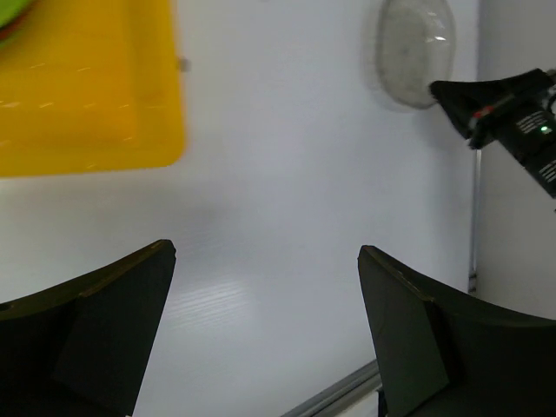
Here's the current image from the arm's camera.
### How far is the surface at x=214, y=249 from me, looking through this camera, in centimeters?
32.0 cm

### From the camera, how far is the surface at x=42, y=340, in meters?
0.069 m

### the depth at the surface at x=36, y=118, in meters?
0.227 m

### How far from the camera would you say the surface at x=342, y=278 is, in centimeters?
43.4 cm

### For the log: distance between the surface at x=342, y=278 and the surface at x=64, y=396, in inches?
15.0 in

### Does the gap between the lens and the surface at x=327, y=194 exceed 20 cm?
yes

